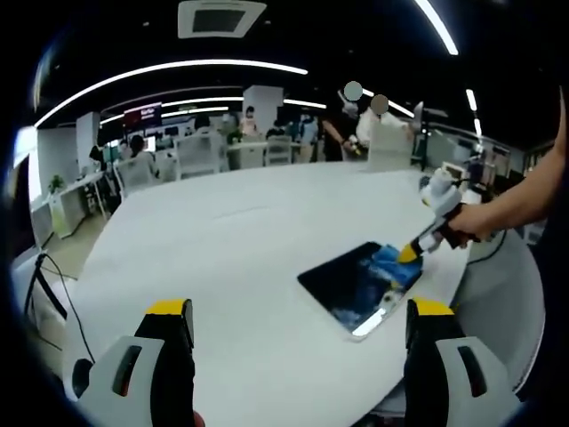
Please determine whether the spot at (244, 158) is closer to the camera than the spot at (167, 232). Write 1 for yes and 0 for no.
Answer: 0
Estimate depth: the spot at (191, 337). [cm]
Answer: 7.9 centimeters
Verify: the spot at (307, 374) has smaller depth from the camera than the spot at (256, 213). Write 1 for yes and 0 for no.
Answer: 1
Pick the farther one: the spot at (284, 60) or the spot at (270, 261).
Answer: the spot at (284, 60)
